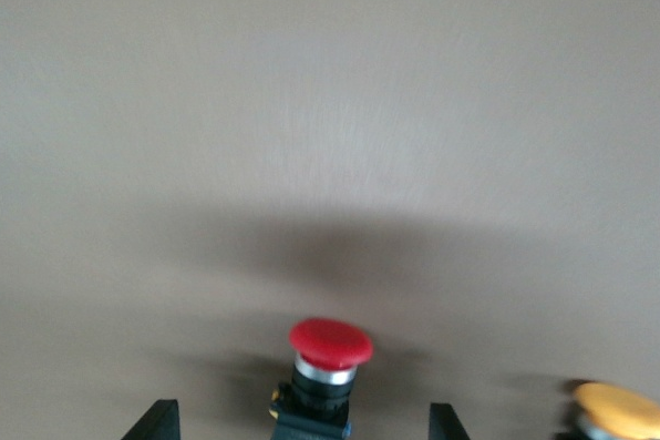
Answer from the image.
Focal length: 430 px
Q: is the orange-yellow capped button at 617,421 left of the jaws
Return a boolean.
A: False
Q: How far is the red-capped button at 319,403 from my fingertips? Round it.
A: 3 centimetres.
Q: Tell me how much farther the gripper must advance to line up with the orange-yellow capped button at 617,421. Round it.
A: 2 centimetres.
